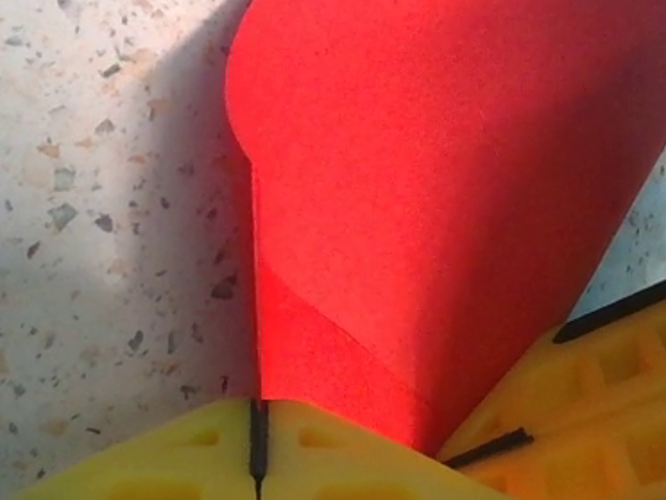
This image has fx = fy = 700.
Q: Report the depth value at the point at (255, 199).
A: 4.0 inches.
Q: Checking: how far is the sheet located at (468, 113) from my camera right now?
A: 5.0 inches.
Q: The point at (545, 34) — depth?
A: 5.4 inches.
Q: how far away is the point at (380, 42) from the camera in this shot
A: 4.4 inches.
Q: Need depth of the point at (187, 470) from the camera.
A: 2.8 inches.
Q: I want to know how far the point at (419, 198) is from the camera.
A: 4.8 inches.
